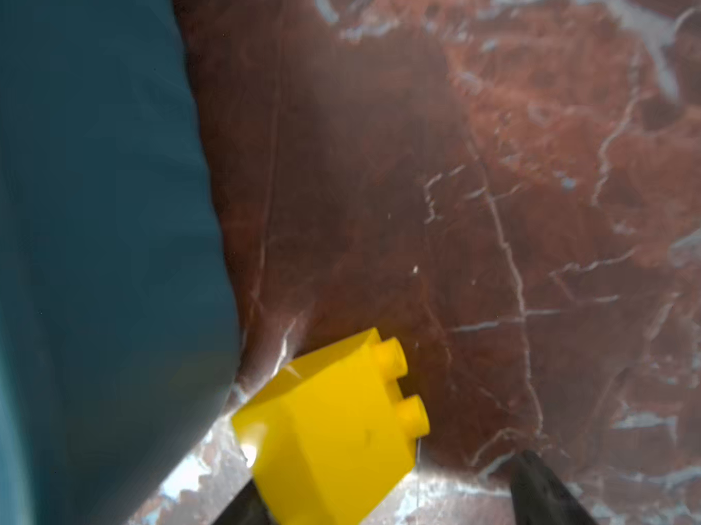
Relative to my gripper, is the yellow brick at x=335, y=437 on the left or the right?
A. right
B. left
B
